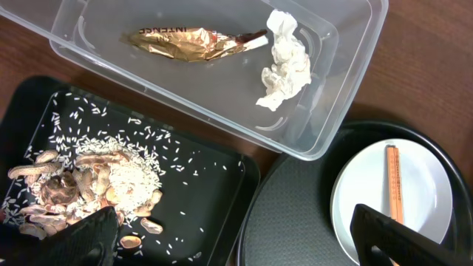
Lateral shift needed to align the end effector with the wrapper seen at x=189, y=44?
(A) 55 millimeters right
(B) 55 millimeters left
B
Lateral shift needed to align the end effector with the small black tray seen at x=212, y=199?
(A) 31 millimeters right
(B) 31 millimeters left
B
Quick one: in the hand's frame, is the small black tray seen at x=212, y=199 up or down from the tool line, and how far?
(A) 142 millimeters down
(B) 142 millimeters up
A
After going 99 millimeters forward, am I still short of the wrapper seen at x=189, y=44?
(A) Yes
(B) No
A
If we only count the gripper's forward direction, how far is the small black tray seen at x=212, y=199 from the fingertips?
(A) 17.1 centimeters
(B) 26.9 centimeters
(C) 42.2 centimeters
A
